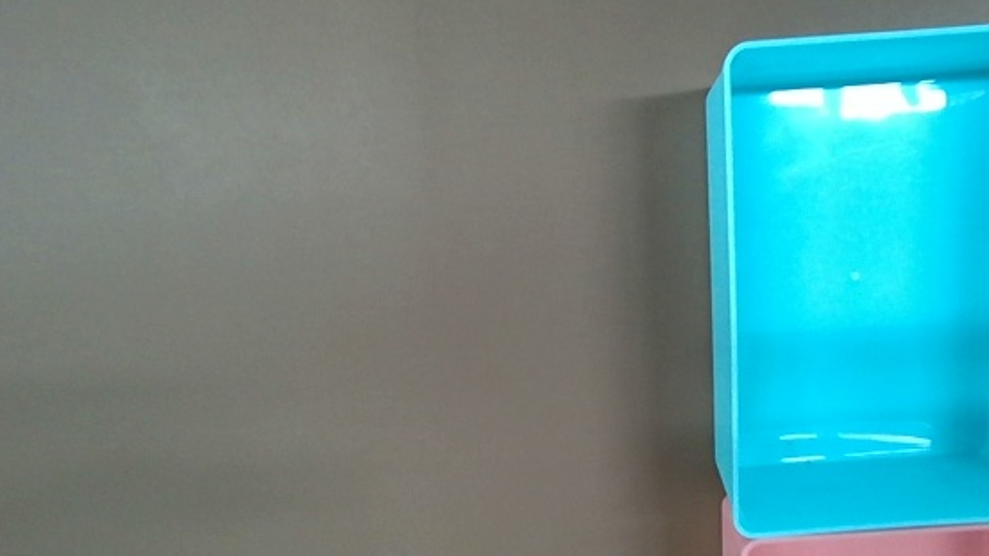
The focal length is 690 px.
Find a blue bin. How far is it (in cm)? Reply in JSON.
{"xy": [914, 181], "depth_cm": 52.5}
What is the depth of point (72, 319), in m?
0.545
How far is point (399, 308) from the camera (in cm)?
54.3
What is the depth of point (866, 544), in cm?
57.6
